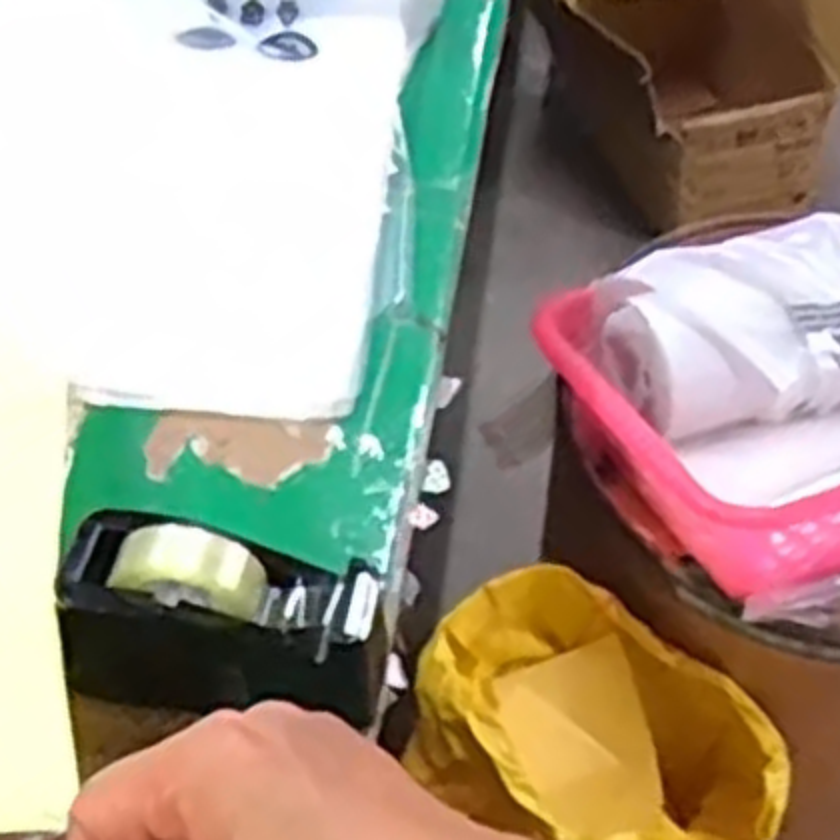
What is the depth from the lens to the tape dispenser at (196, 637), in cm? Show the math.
Opposite edges: (57, 598), (385, 648)
Actual span parallel to the image plane ≈ 12.1 cm
Span in pixels = sqrt((385 - 57)^2 + (648 - 598)^2) = 332 px
Focal length ≈ 1290 px
Distance = focal length * actual span / span in pixels = 1290 * 12.1 / 332 = 47.0 cm
